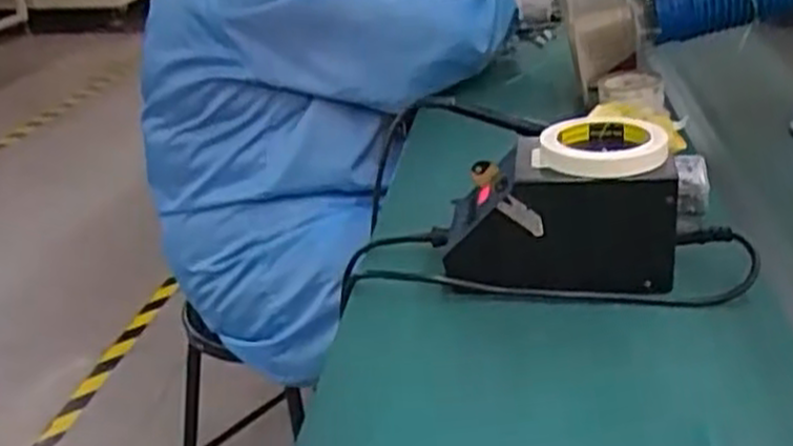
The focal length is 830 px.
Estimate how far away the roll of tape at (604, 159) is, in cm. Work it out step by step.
Endpoints: (533, 149), (669, 153)
Actual span ≈ 11.0 cm
Span in the image = √((669 - 533)² + (153 - 149)²) = 136 px
Depth = focal length · actual span / span in the image = 830 · 11.0 / 136 = 67.1 cm
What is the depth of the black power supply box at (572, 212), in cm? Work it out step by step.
Endpoints: (450, 234), (676, 246)
Actual span ≈ 18.5 cm
Span in the image = √((676 - 450)² + (246 - 234)²) = 226 px
Depth = focal length · actual span / span in the image = 830 · 18.5 / 226 = 67.9 cm
